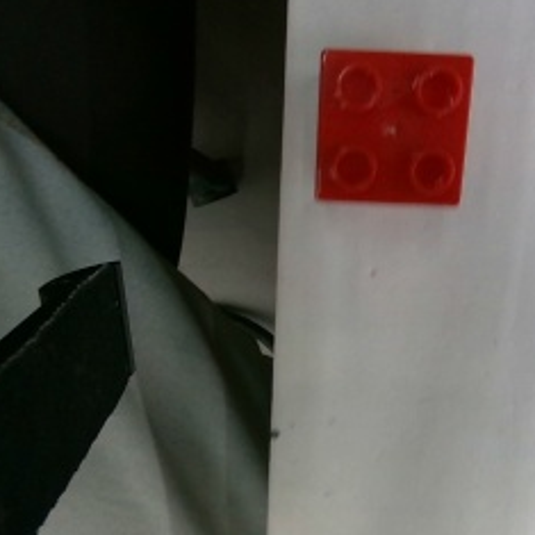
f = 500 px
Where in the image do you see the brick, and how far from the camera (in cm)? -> (394,126), 10 centimeters
